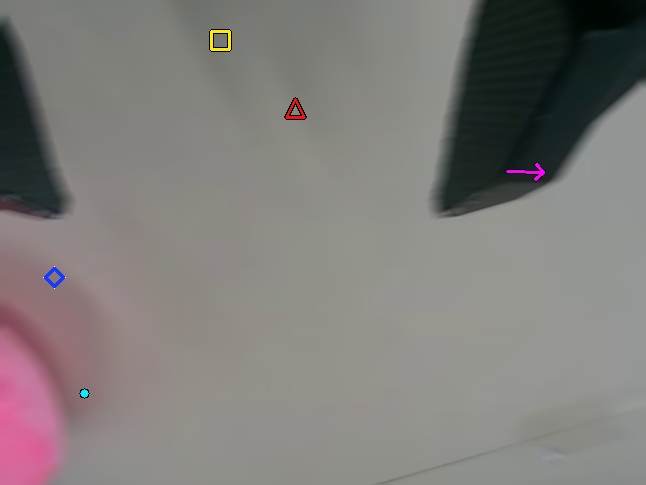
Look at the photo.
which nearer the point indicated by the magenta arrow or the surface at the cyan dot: point indicated by the magenta arrow
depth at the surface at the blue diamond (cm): 18.7
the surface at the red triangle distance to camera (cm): 16.0
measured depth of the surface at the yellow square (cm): 14.5
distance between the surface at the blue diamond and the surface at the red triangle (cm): 10.2
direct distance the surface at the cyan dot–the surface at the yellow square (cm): 15.9
